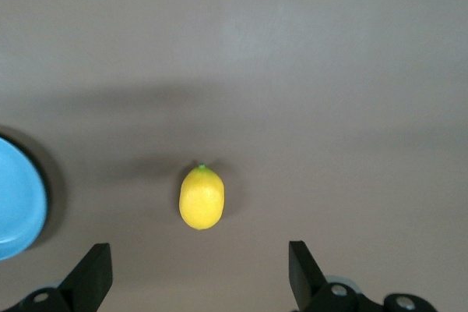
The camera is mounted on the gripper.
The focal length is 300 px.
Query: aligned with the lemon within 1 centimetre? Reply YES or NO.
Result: NO
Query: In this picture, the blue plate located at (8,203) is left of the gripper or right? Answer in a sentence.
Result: To center on the blue plate, the arm must translate left.
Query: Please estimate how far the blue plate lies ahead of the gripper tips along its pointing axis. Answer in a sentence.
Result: Projected onto the approach axis, the distance from the fingertips to the blue plate comes to 26.0 centimetres.
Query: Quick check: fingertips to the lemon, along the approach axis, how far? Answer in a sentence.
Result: The along-axis distance from the fingertips to the lemon works out to 21.5 centimetres.
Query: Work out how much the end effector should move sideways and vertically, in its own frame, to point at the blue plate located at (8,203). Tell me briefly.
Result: Move the gripper 29.0 centimetres left and 6.6 centimetres down.
